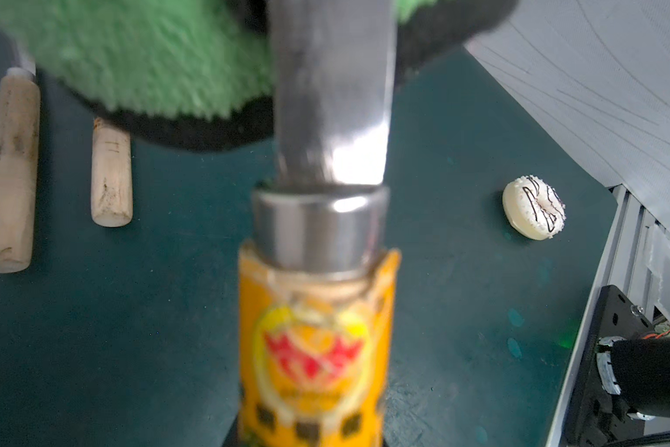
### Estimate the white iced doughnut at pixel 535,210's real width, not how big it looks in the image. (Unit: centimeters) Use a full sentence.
The breadth of the white iced doughnut at pixel 535,210 is about 5.9 cm.

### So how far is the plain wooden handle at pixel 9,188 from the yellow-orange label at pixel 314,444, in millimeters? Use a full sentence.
Measured in 3D, the distance from the plain wooden handle at pixel 9,188 to the yellow-orange label at pixel 314,444 is 212 mm.

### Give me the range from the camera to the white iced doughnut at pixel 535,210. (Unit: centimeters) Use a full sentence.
In this image, the depth of the white iced doughnut at pixel 535,210 is roughly 31.1 cm.

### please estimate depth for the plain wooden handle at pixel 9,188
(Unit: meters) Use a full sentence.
Measured from the camera, the plain wooden handle at pixel 9,188 is 0.166 m away.

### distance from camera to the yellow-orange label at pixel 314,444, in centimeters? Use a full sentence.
From the lens, the yellow-orange label at pixel 314,444 is about 5.3 cm away.

